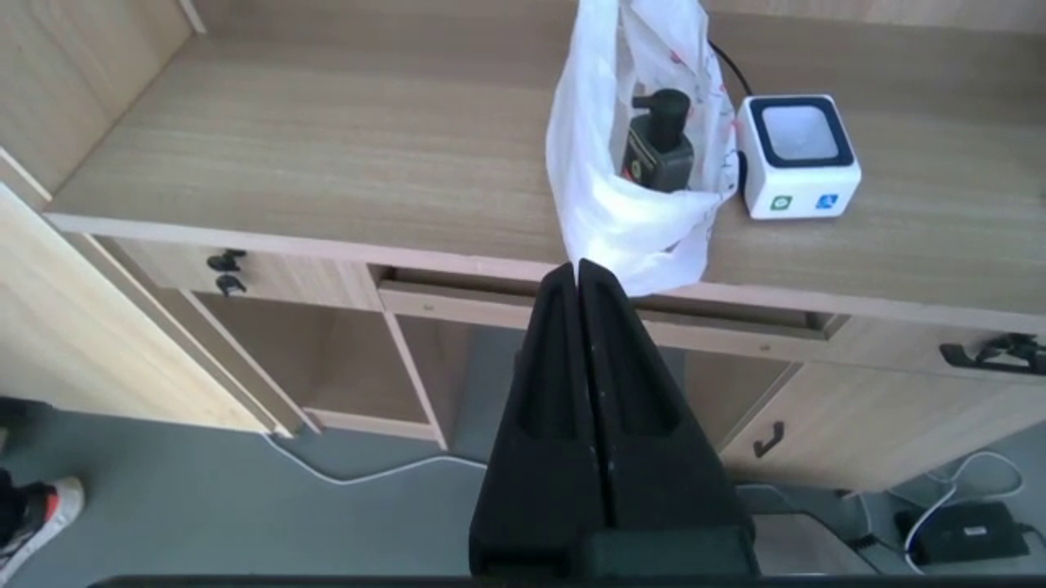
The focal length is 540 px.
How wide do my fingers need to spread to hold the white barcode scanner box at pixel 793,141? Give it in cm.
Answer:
roughly 9.4 cm
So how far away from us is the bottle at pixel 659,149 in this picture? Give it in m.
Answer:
It's roughly 0.407 m from the lens.
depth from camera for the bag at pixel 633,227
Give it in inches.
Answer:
Around 14.7 in.
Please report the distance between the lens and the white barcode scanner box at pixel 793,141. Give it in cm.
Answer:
46.9 cm.
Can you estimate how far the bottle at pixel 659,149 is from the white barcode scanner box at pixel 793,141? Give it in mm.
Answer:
Around 151 mm, point to point.
